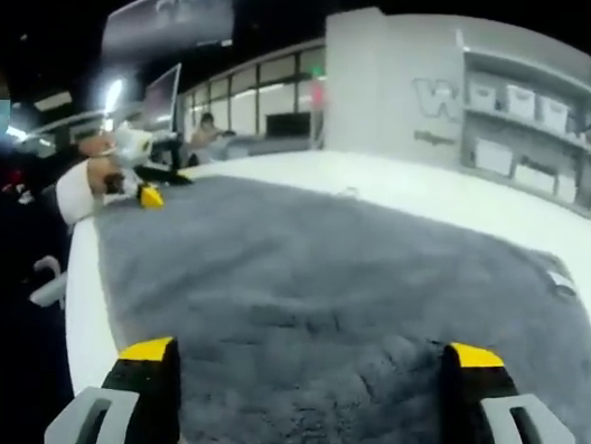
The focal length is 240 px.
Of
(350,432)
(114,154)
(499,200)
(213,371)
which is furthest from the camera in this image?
(499,200)

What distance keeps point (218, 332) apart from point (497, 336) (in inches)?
6.05

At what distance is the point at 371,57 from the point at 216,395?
10.338 ft

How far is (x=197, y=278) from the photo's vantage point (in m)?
0.150

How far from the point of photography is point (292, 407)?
0.070 metres

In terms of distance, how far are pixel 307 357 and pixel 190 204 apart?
11.15 inches

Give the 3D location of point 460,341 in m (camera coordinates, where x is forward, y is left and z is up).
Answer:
(0.088, -0.084, -0.060)

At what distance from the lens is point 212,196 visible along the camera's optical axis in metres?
0.347

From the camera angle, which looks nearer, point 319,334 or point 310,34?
point 319,334

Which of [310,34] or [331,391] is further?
[310,34]

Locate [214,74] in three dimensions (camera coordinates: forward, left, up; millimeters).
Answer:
(4611, 1938, 3505)

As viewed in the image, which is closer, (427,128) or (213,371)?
(213,371)

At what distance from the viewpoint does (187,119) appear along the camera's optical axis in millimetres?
5389

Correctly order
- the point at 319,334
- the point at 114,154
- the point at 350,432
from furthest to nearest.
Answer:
the point at 114,154 → the point at 319,334 → the point at 350,432

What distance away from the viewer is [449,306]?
0.115 metres

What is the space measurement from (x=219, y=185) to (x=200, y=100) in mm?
6014

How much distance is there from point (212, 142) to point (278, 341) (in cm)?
277.6

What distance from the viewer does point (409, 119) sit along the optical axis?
2322 mm

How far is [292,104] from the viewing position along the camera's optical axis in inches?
153.88

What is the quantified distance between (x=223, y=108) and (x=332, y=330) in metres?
5.796

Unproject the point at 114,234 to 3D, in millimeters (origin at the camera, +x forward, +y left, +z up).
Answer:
(227, 220, -11)

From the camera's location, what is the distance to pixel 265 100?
13.878 feet

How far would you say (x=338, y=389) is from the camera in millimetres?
76
